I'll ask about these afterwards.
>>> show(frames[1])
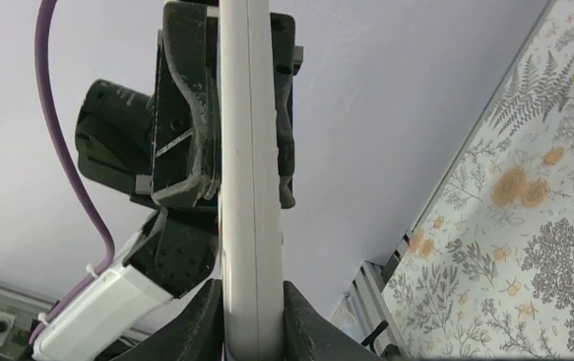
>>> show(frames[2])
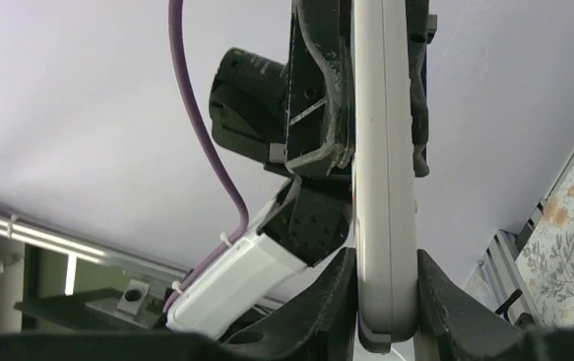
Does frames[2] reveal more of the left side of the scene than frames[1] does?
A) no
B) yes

B)

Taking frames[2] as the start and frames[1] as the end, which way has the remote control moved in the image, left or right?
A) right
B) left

B)

